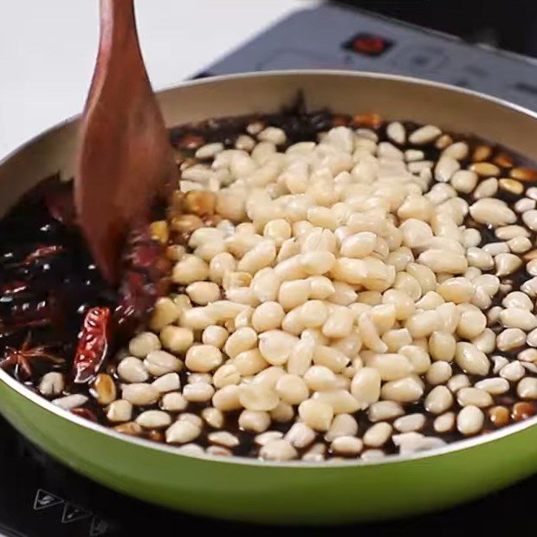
Tell me the width of the dried red chili at x=92, y=344 in the real world. In centimeters, please. -> ~1.5 cm
